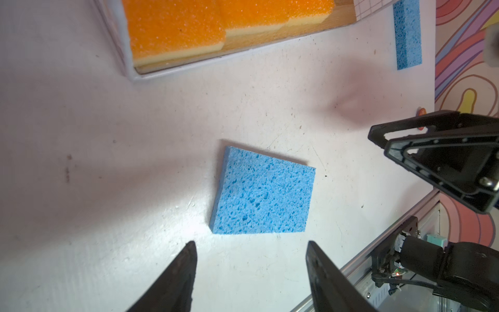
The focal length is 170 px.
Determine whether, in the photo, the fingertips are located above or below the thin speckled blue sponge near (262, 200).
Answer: Below.
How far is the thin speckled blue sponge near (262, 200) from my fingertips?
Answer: Roughly 8.6 cm.
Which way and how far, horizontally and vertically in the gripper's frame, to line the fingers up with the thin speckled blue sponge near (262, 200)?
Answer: Right 1.3 cm and down 3.4 cm.
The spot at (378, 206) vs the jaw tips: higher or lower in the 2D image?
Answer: Higher.
